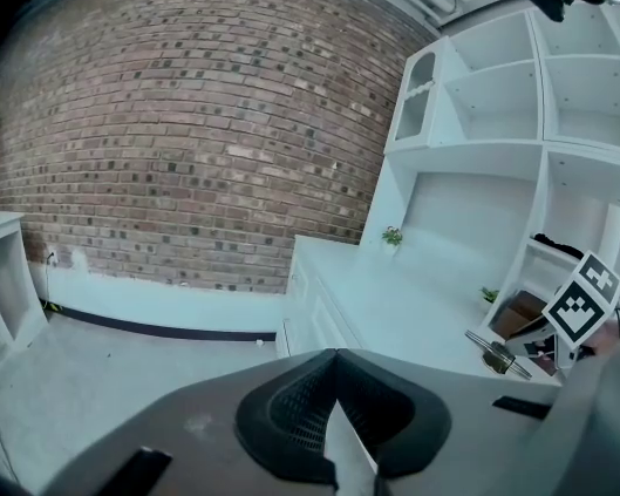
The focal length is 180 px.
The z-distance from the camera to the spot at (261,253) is 95 cm.
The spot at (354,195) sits 97 cm from the camera.
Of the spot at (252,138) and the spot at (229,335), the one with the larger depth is the spot at (229,335).
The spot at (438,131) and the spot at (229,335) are 149 cm apart.
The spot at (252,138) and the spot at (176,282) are 84 cm apart.
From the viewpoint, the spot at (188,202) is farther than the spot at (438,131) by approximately 25 cm.
